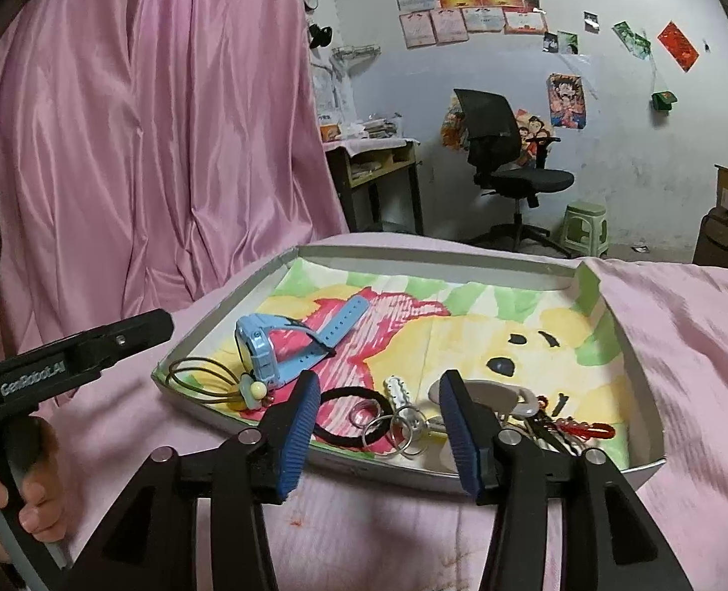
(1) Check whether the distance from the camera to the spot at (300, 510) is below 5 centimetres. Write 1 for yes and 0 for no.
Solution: 0
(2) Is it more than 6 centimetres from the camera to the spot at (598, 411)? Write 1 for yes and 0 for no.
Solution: 1
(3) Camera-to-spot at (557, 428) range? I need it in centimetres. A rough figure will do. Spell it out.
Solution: fourteen centimetres
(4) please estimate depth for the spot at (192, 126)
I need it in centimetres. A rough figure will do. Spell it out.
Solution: sixty-six centimetres
